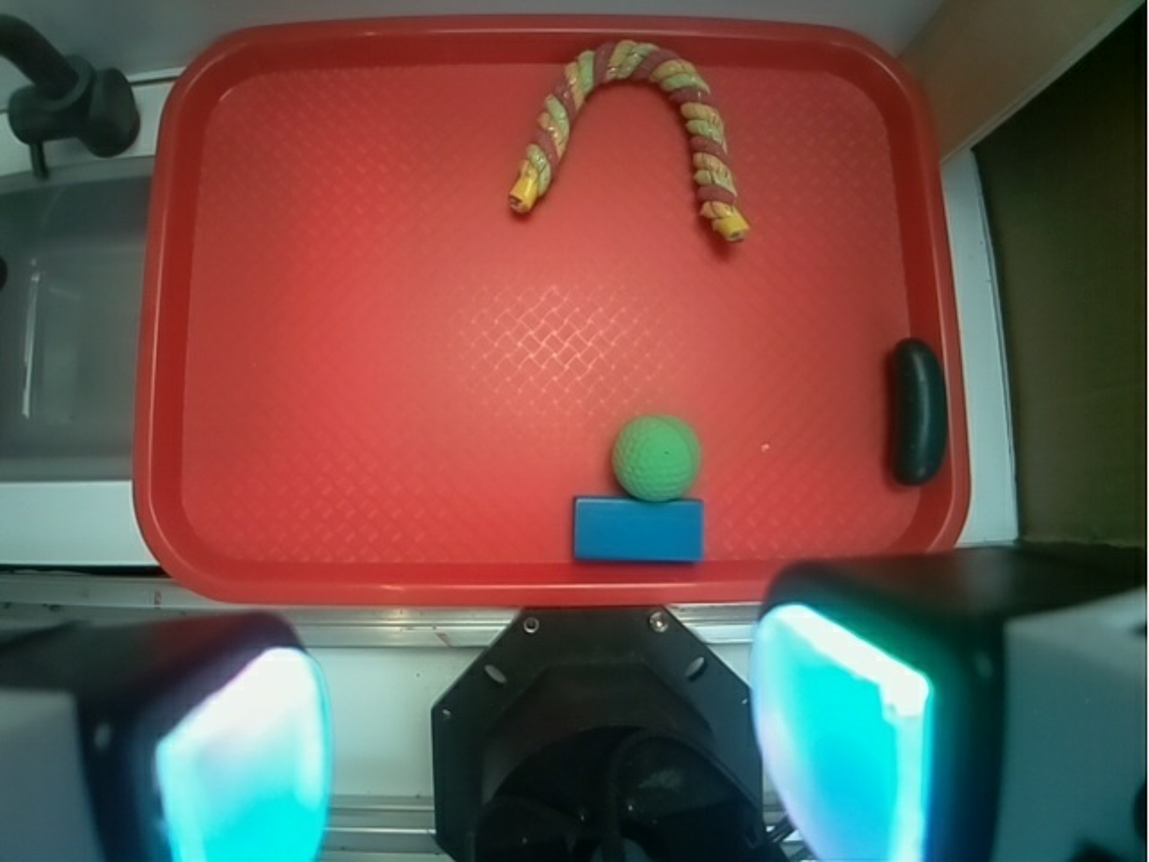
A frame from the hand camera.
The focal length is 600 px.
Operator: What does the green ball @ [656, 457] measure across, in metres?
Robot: 0.042 m
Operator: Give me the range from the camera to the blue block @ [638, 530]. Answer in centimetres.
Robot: 28.4 cm
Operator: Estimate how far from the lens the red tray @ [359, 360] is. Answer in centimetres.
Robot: 30.0 cm
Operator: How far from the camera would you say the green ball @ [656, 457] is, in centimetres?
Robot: 27.9 cm
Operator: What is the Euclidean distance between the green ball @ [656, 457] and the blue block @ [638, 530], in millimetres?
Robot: 37 mm
